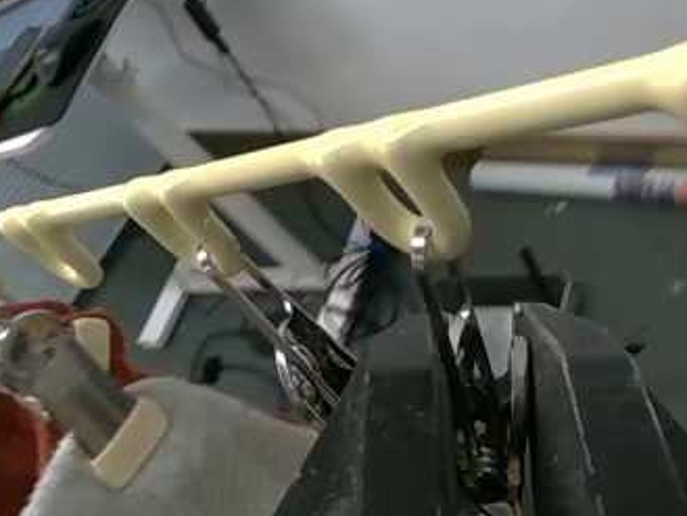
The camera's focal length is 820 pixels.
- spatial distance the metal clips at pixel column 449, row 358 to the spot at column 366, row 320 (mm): 1198
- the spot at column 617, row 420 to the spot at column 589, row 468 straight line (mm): 7
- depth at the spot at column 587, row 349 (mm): 82
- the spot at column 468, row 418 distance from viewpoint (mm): 90
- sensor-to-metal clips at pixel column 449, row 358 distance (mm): 86
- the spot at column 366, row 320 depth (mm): 1280
